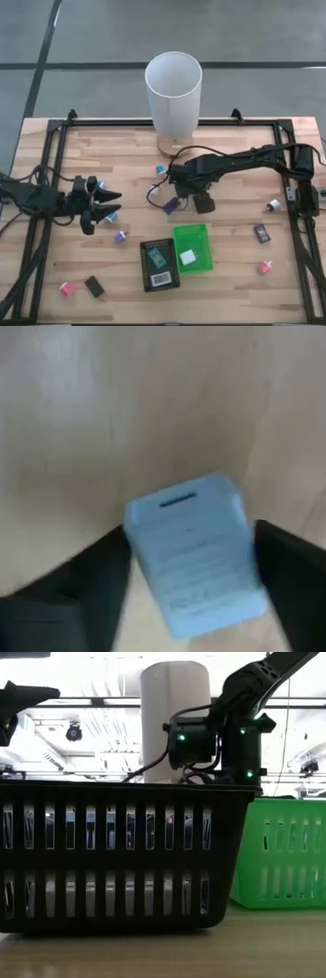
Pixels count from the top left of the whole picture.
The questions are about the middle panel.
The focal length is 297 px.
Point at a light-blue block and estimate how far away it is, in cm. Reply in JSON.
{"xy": [196, 551], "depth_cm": 8.8}
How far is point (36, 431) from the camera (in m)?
0.091
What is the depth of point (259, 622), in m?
0.131
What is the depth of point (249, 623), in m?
0.131
